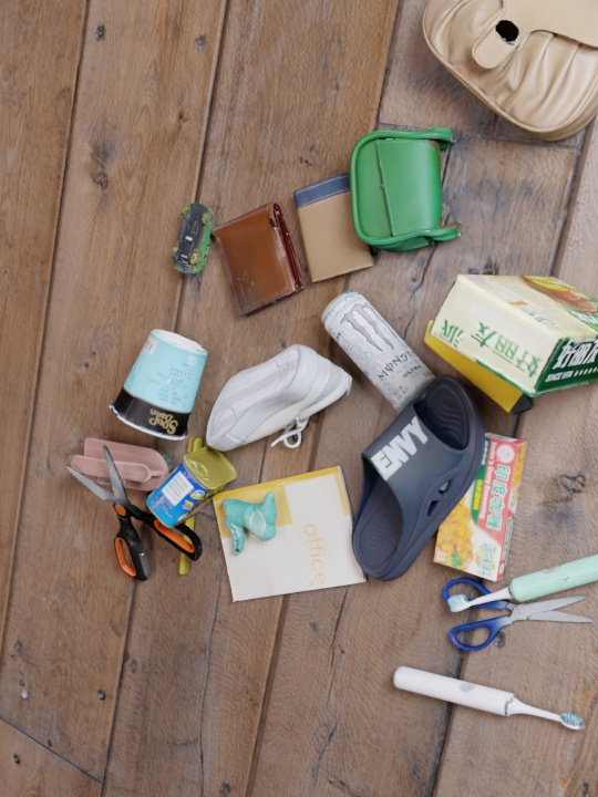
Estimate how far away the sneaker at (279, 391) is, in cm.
124.3
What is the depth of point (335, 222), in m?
1.18
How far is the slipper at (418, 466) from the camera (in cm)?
112.3
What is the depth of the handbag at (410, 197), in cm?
112.6
